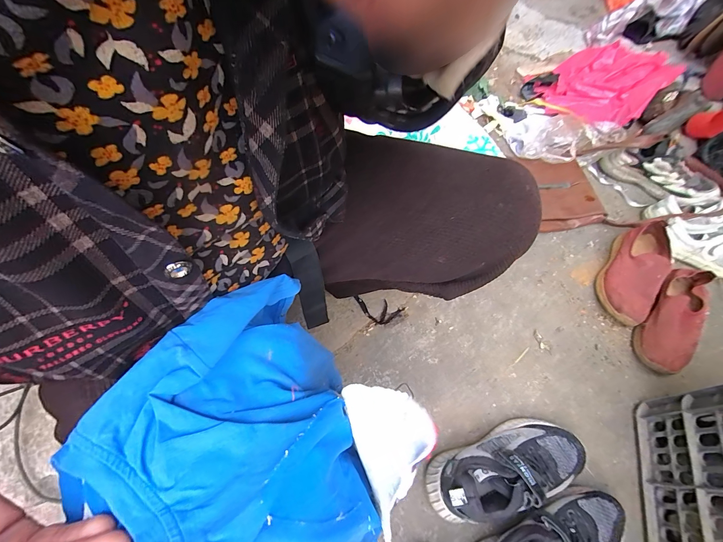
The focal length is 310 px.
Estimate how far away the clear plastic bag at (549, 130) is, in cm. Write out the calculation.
Edge pixels: (476, 103), (626, 138)
True span across the line of sight ~ 39.6 cm
Span in the image = sqrt((626 - 476)**2 + (138 - 103)**2) = 154 px
Distance from the camera = focal length * true span / span in the image = 310 * 39.6 / 154 = 79.7 cm
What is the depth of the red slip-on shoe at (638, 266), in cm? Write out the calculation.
Edge pixels: (662, 220), (611, 317)
True span across the line of sight ~ 21.1 cm
Span in the image = sqrt((662 - 611)**2 + (317 - 220)**2) = 110 px
Distance from the camera = focal length * true span / span in the image = 310 * 21.1 / 110 = 59.5 cm
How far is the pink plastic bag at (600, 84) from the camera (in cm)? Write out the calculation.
Edge pixels: (535, 90), (684, 66)
True span across the line of sight ~ 40.9 cm
Span in the image = sqrt((684 - 535)**2 + (90 - 66)**2) = 151 px
Distance from the camera = focal length * true span / span in the image = 310 * 40.9 / 151 = 84.0 cm
